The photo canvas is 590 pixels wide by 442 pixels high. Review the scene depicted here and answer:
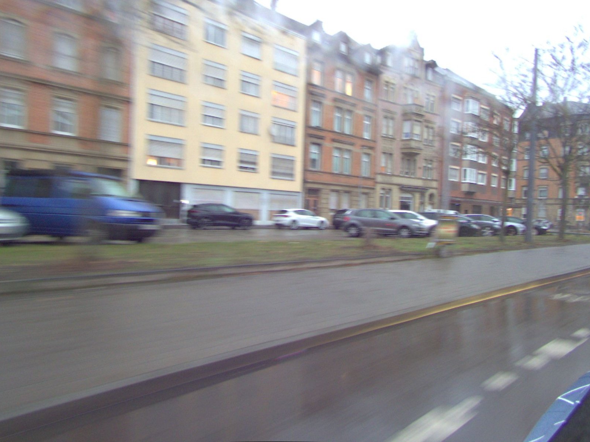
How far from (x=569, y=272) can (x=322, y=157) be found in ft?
75.8

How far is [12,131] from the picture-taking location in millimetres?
17830

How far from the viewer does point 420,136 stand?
38.3 meters

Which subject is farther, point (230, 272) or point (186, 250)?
point (186, 250)

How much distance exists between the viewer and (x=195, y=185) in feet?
80.1

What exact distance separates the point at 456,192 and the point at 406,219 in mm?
29972

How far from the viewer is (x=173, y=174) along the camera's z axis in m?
23.3

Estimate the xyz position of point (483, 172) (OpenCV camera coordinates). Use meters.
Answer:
(24.05, -6.00, 48.21)

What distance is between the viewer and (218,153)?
25.4 metres

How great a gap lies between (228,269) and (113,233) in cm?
370

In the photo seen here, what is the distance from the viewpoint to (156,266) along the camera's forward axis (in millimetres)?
6335

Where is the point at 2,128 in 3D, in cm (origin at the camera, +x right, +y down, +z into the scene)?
(-1468, -444, 1754)

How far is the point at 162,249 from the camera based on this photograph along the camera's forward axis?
27.7ft

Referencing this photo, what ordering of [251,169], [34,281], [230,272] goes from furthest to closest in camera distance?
1. [251,169]
2. [230,272]
3. [34,281]

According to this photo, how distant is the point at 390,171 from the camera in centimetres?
3785

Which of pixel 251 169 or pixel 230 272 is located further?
pixel 251 169

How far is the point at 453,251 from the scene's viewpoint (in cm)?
1179

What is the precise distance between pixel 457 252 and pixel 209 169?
17572 mm

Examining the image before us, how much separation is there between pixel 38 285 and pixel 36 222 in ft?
17.4

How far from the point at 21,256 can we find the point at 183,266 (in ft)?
10.4

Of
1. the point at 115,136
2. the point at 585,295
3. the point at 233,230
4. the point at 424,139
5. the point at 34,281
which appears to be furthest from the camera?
the point at 424,139

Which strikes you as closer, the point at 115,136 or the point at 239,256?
the point at 239,256

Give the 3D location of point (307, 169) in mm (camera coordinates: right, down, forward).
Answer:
(1035, -4172, 30599)
